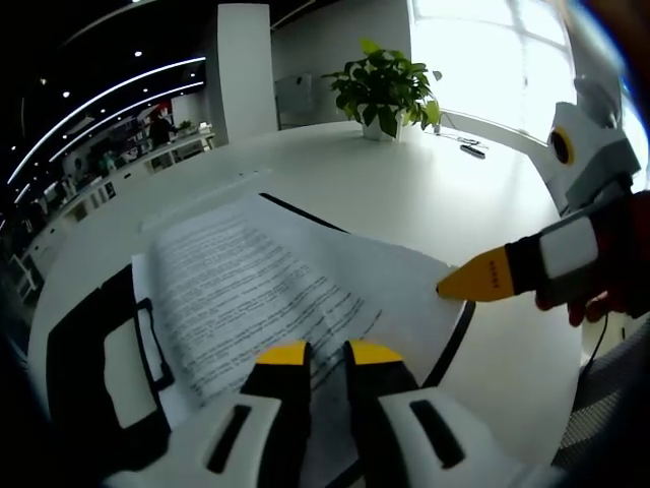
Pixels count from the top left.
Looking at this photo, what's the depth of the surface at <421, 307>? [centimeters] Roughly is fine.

13

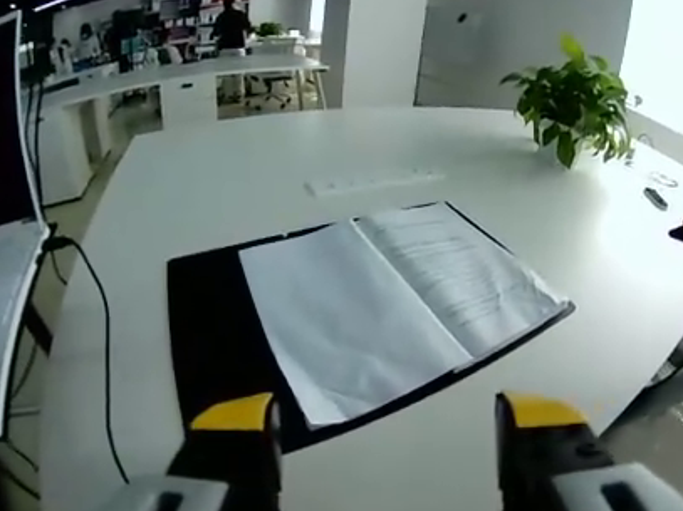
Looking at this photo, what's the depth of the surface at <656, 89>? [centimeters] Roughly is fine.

143

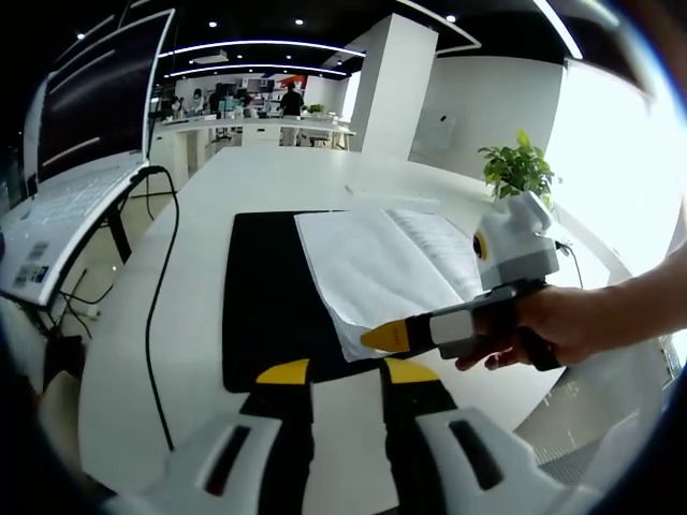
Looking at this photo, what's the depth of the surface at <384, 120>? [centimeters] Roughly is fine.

251

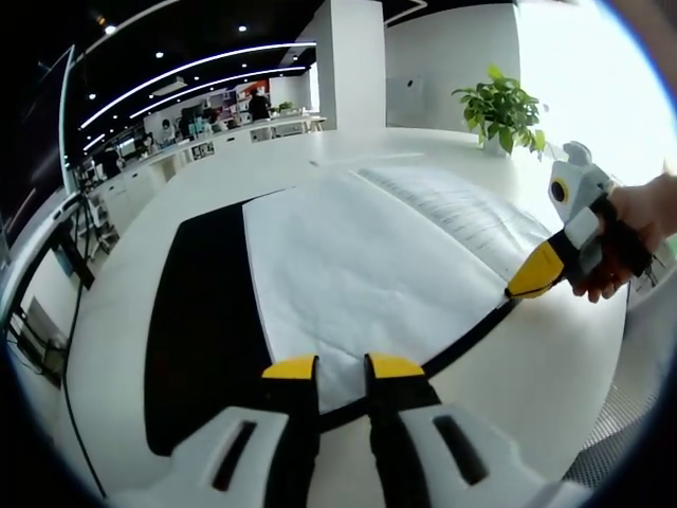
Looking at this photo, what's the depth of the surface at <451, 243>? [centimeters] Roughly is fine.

19

